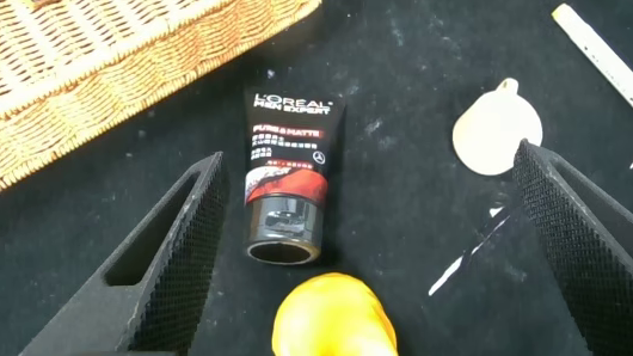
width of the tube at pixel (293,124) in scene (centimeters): 5.0
